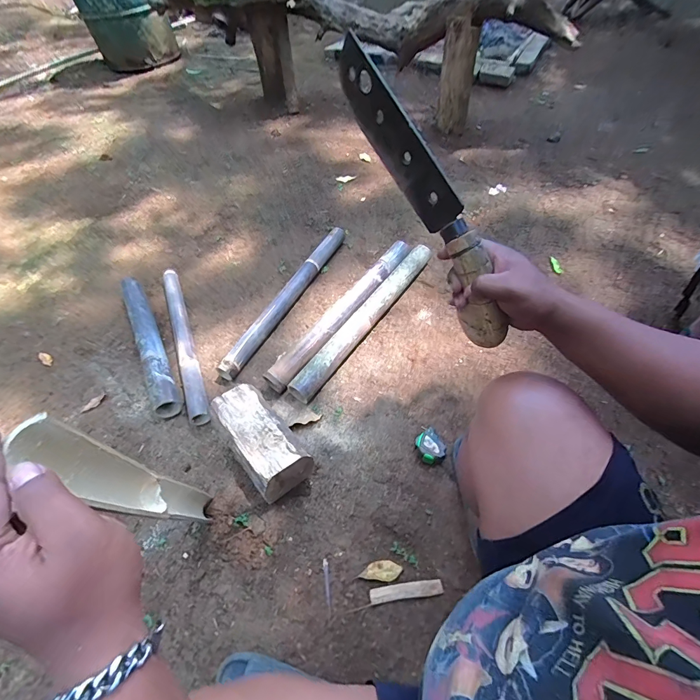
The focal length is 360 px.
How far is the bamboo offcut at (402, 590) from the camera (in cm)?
72.0
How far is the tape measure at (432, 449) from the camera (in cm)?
88.7
